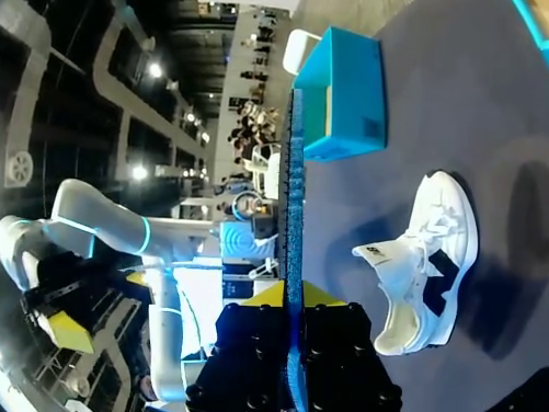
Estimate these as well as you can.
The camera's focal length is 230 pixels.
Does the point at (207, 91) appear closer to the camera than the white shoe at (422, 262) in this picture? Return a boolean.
false
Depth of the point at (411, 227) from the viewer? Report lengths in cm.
29.2 cm
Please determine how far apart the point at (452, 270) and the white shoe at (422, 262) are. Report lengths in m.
0.054 m
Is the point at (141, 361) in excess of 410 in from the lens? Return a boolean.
false
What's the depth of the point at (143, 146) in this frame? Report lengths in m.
5.799 m
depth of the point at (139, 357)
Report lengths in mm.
4782 mm
